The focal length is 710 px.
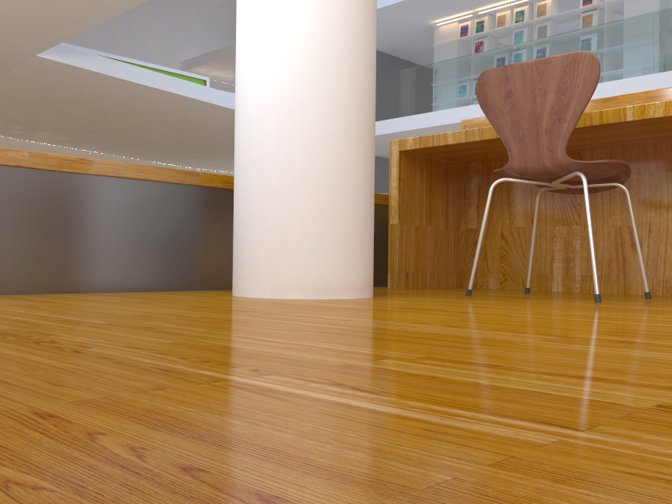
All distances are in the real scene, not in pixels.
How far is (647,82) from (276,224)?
7662mm

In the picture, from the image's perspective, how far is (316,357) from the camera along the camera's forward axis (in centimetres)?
75

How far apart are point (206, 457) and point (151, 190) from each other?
2044 millimetres

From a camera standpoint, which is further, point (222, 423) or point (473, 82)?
point (473, 82)

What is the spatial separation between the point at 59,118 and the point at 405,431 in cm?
1195

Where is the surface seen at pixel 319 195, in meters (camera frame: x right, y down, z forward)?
(-0.05, -0.16, 1.96)

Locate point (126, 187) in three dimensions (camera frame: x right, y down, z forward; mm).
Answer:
(-666, -206, 2244)

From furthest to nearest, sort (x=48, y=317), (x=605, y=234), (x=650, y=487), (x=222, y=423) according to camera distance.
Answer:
(x=605, y=234) > (x=48, y=317) > (x=222, y=423) > (x=650, y=487)

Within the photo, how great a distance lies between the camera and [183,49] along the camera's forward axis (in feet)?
50.0

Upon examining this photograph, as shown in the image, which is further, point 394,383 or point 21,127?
point 21,127

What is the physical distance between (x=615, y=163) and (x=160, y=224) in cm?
142

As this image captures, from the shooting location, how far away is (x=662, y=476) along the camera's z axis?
34cm

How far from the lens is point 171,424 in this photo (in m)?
0.43

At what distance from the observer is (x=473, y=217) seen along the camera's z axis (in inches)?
123

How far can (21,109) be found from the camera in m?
10.8

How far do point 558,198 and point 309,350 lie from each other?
225cm

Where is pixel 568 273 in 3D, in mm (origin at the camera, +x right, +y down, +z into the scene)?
(919, 87, 2799)

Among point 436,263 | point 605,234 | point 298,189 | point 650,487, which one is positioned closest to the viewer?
point 650,487

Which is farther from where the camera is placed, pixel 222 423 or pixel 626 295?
pixel 626 295

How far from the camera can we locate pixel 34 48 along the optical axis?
818cm

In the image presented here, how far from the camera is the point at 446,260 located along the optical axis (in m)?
3.07

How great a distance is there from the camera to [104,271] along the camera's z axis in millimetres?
2187

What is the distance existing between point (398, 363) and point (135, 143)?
13006 millimetres
